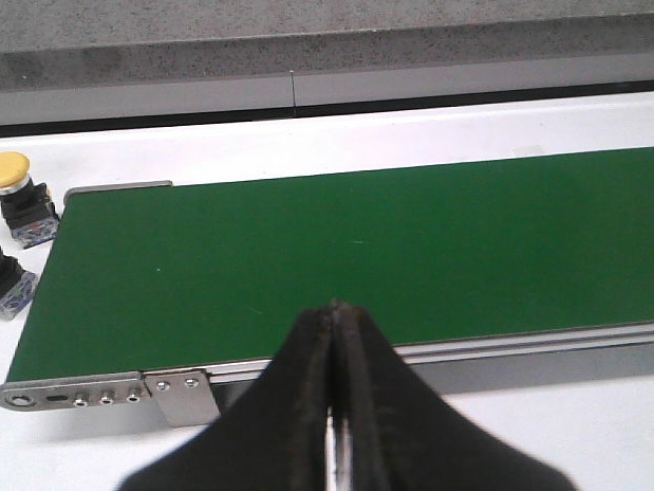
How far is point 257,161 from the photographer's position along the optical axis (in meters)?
0.504

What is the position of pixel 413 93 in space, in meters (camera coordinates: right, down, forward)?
(0.092, -0.161, 0.546)

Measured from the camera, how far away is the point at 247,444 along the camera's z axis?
0.222 feet

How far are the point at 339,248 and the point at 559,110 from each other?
13.31 inches

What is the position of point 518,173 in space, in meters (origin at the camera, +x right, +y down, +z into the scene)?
(0.144, -0.055, 0.389)

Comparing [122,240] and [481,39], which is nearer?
[122,240]

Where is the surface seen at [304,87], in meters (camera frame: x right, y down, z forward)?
(-0.023, -0.162, 0.526)

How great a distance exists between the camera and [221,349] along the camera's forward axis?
0.300 meters

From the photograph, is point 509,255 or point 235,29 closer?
point 509,255

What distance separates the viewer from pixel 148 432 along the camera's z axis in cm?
34.0

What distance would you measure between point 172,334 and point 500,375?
21.8 cm

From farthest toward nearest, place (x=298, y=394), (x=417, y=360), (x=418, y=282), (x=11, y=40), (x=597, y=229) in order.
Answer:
(x=11, y=40) → (x=597, y=229) → (x=418, y=282) → (x=417, y=360) → (x=298, y=394)

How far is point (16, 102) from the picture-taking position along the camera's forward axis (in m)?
0.511

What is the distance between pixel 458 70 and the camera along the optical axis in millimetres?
525

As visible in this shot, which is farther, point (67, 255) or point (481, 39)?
point (481, 39)

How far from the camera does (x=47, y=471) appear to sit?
0.325 metres

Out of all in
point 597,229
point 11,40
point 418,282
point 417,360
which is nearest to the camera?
point 417,360

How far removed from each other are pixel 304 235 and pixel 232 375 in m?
0.104

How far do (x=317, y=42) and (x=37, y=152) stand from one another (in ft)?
0.979

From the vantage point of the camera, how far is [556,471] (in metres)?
0.062

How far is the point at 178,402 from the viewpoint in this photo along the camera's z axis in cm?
31.5

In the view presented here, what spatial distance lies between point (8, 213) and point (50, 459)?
19.3cm

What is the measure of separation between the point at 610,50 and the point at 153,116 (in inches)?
18.72
